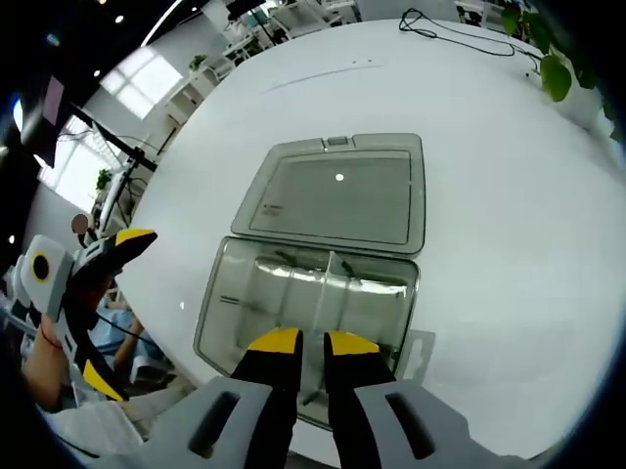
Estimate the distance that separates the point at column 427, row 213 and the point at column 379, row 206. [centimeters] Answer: 4.8
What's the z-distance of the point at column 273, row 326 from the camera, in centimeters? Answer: 17.3
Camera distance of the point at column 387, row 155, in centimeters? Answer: 16.6
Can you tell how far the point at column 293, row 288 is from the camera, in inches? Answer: 7.1
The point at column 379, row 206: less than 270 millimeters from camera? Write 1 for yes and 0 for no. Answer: 1
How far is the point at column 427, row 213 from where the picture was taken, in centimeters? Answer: 15.6
